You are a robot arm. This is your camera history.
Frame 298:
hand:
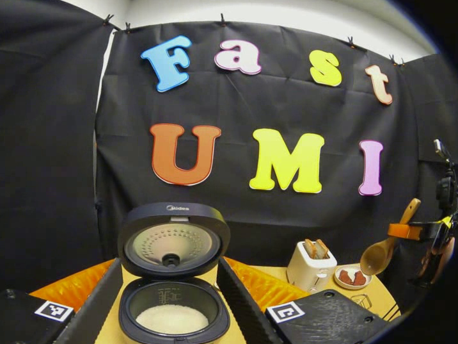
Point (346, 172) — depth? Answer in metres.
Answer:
Looks like 0.796 meters.
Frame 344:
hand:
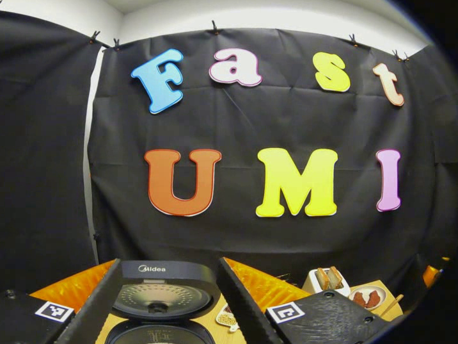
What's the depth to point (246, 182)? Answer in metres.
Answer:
0.713 meters, roughly.
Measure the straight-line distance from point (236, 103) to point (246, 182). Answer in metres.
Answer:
Around 0.330 meters, point to point.
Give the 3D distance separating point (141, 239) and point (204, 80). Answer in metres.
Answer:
About 0.770 meters apart.
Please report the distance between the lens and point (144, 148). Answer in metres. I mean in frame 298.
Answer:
It's about 0.765 meters away.
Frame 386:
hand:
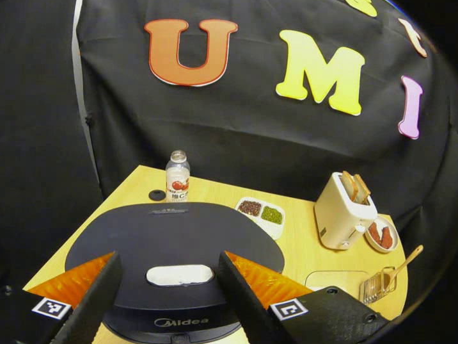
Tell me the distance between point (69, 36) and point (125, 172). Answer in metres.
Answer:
I'd say 0.739 meters.
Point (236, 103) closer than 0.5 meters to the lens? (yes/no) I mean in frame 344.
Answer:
no
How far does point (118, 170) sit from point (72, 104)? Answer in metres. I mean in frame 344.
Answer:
Around 0.378 meters, point to point.
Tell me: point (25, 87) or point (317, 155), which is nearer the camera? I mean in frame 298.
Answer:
It's point (25, 87).
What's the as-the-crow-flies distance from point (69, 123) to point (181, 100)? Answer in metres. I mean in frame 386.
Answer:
About 0.459 meters apart.
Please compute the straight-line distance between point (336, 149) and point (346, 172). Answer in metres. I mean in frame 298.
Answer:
About 0.119 meters.
